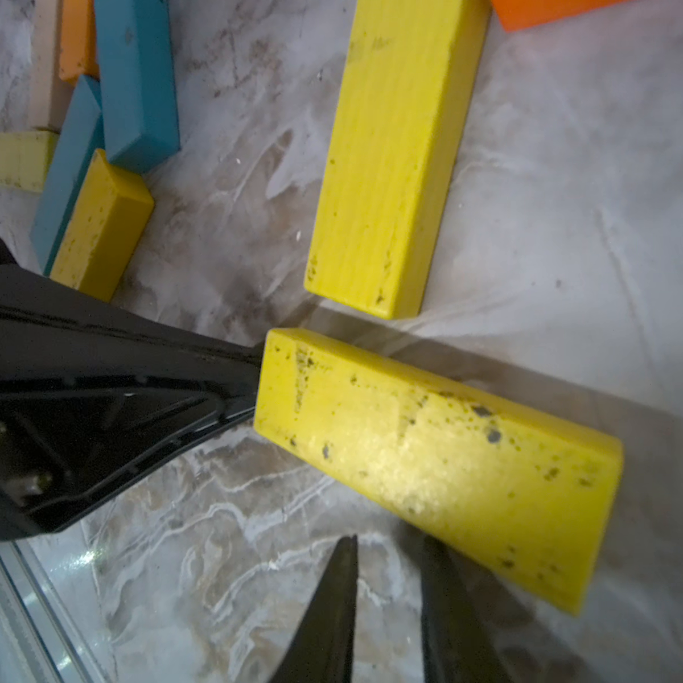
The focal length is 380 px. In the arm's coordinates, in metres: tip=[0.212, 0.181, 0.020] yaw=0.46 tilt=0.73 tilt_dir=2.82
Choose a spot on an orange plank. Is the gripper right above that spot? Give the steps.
Orange plank: at (73, 32)
Spot straight below the gripper: (407, 544)
Gap right in the picture ≈ -0.159 m
Gap up in the picture ≈ 0.178 m
Picture right, in the arm's axes = (cos(yaw), sin(yaw)) = (cos(0.46), sin(0.46)) = (0.896, 0.444)
Picture up, in the arm's axes = (-sin(yaw), cos(yaw)) = (-0.444, 0.896)
Move = gap right · picture right + gap up · picture up = -0.159 · (0.896, 0.444) + 0.178 · (-0.444, 0.896) = (-0.221, 0.089) m
New position = tip + move = (0.212, 0.181) + (-0.221, 0.089) = (-0.009, 0.270) m
Length of the move = √((-0.221)² + 0.089²) = 0.238 m
Lined up (within 0.02 m)? 0.238 ≥ 0.02, so no
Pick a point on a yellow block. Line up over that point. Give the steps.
Yellow block: at (502, 477)
Spot straight below the gripper: (407, 544)
Gap right in the picture ≈ 0.029 m
Gap up in the picture ≈ 0.026 m
Picture right, in the arm's axes = (cos(yaw), sin(yaw)) = (cos(0.46), sin(0.46)) = (0.896, 0.444)
Picture up, in the arm's axes = (-sin(yaw), cos(yaw)) = (-0.444, 0.896)
Move = gap right · picture right + gap up · picture up = 0.029 · (0.896, 0.444) + 0.026 · (-0.444, 0.896) = (0.014, 0.036) m
New position = tip + move = (0.212, 0.181) + (0.014, 0.036) = (0.226, 0.217) m
Length of the move = √(0.014² + 0.036²) = 0.039 m
Lined up to begin with (within 0.02 m)? 0.039 ≥ 0.02, so no
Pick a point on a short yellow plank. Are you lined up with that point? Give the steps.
Short yellow plank: at (115, 205)
Spot straight below the gripper: (407, 544)
Gap right in the picture ≈ -0.126 m
Gap up in the picture ≈ 0.102 m
Picture right, in the arm's axes = (cos(yaw), sin(yaw)) = (cos(0.46), sin(0.46)) = (0.896, 0.444)
Picture up, in the arm's axes = (-sin(yaw), cos(yaw)) = (-0.444, 0.896)
Move = gap right · picture right + gap up · picture up = -0.126 · (0.896, 0.444) + 0.102 · (-0.444, 0.896) = (-0.158, 0.035) m
New position = tip + move = (0.212, 0.181) + (-0.158, 0.035) = (0.054, 0.216) m
Length of the move = √((-0.158)² + 0.035²) = 0.162 m
Lined up (within 0.02 m)? 0.162 ≥ 0.02, so no
